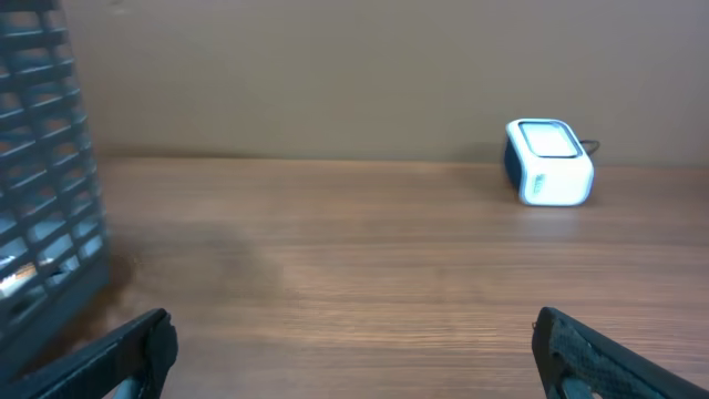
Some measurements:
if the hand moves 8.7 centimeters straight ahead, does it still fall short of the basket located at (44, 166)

yes

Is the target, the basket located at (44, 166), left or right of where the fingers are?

left

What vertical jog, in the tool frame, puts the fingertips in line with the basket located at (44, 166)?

down by 2.1 centimeters

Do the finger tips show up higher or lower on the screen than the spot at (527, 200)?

lower

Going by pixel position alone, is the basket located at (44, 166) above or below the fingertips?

above

